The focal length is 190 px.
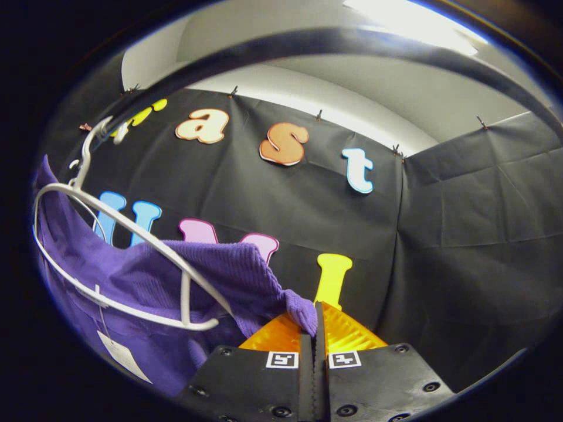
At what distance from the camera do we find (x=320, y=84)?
1405mm

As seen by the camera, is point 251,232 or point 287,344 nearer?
point 287,344

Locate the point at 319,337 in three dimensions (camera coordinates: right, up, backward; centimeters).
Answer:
(1.7, -7.9, -7.9)

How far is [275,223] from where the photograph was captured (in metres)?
0.685

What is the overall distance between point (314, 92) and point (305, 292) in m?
1.680

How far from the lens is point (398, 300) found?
2.152 feet

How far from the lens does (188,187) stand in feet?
2.063

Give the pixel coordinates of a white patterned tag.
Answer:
(281, 360)

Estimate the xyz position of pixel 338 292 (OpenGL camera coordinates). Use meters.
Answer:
(0.221, -0.374, -0.669)

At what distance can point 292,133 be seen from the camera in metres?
0.815

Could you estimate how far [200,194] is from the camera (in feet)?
2.087

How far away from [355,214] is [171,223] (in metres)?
0.745

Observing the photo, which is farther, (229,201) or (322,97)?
(322,97)

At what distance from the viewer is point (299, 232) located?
69.7cm

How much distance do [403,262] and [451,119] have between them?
2068 millimetres

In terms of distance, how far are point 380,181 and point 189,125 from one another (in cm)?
99.9

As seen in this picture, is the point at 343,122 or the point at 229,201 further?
the point at 343,122

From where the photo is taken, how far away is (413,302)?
0.587 metres
